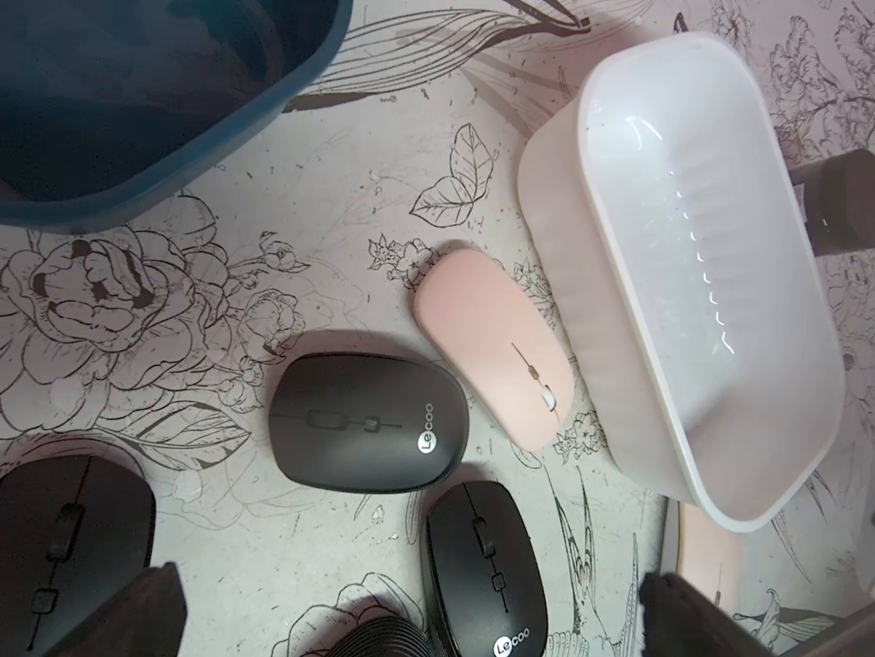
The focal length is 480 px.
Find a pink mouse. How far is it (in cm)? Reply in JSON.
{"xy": [475, 313], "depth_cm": 24.8}
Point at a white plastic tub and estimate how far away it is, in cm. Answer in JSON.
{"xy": [653, 184], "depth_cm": 33.7}
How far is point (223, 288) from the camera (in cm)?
21.6
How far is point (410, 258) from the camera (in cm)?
25.8
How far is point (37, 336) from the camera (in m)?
0.185
